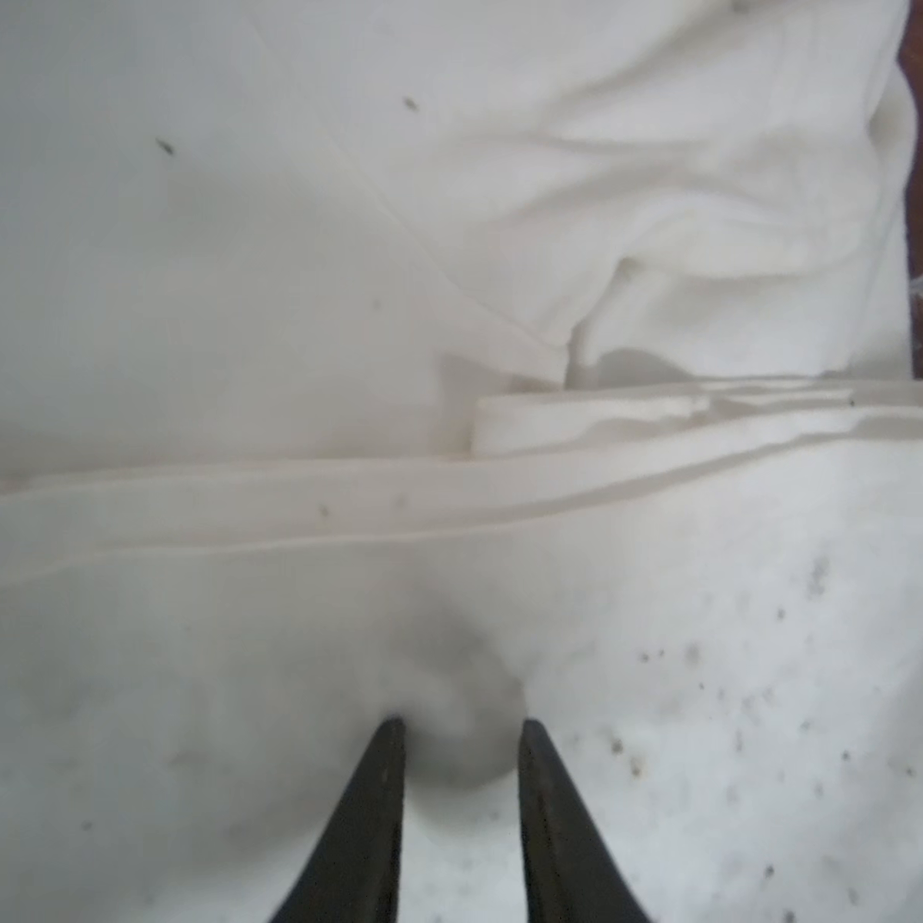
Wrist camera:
What move do the gripper fingers need, in their own frame, to reach the cloth located at <178, 283> in centimetres? Answer in JSON. Positive means right and up and forward.
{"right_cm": -4.3, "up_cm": 7.4, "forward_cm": 2.4}

